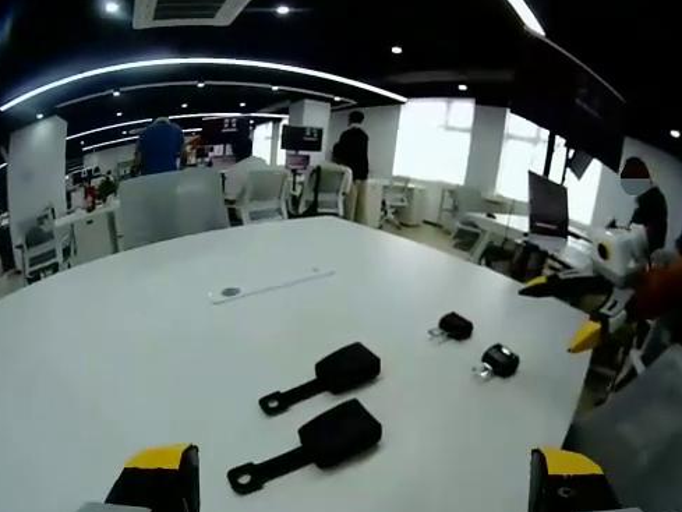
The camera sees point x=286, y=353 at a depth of 39.4 cm.
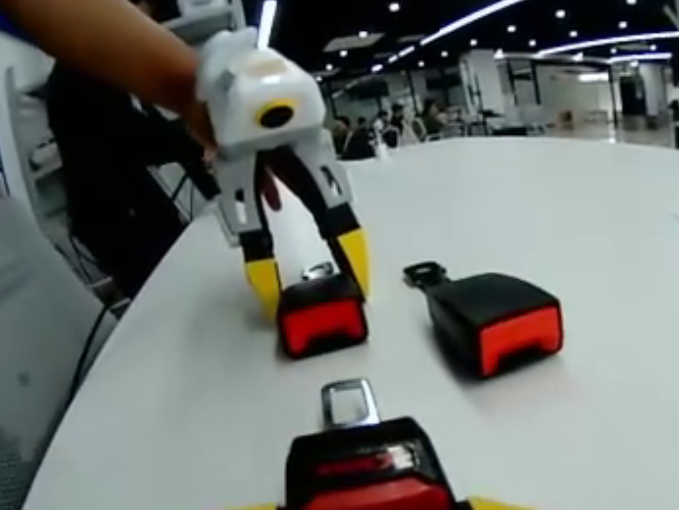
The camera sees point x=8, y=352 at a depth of 24.1 cm.
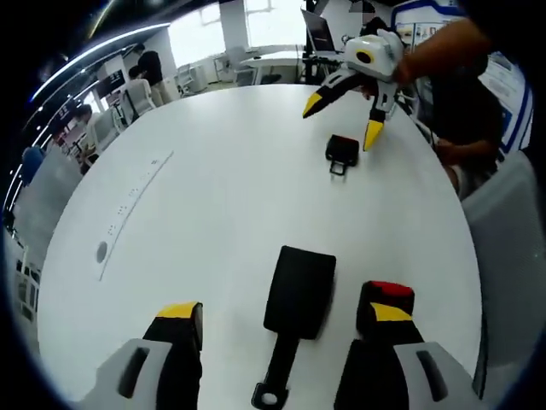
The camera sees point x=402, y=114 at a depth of 38.5 cm.
